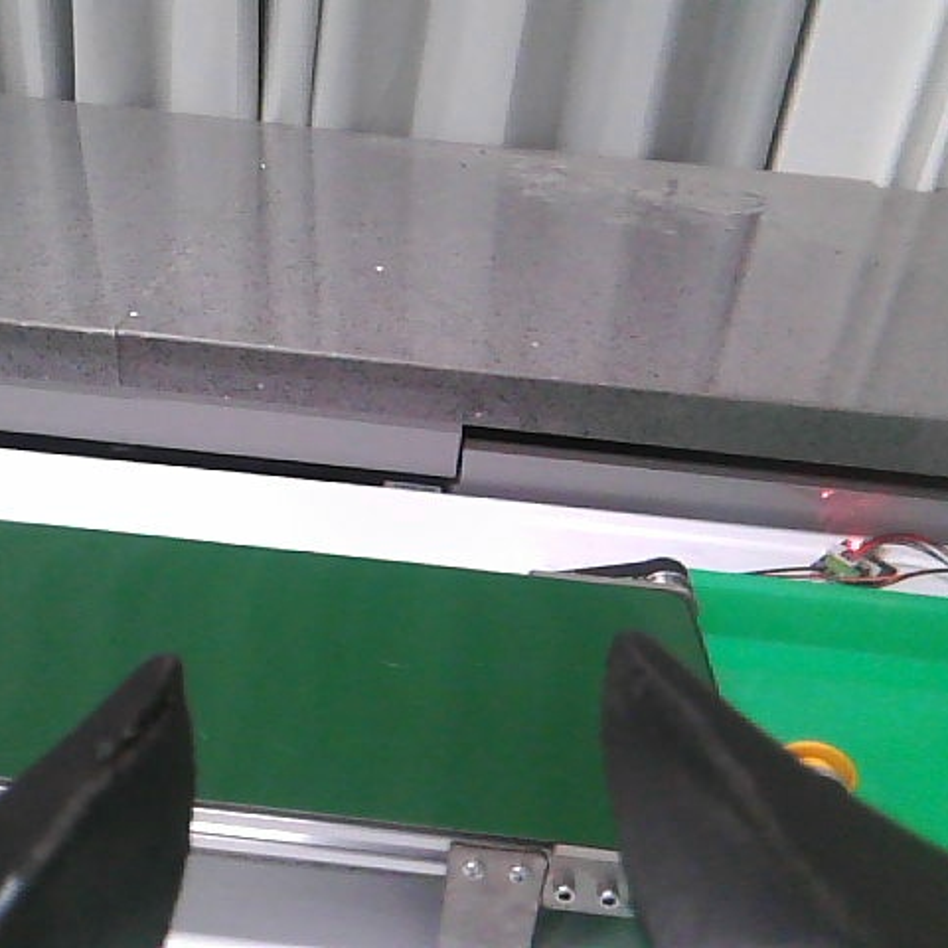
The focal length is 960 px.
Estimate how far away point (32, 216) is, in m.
0.778
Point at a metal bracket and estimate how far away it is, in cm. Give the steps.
Pixel: (492, 883)
Edge pixels: (444, 895), (541, 902)
Size in pixels = sqrt((541 - 444)^2 + (902 - 895)^2) = 97 px
Actual size: about 3.5 cm
Depth = focal length * actual size / size in pixels = 960 * 3.5 / 97 = 34.6 cm
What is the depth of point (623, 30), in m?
1.025
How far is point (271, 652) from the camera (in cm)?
41.2
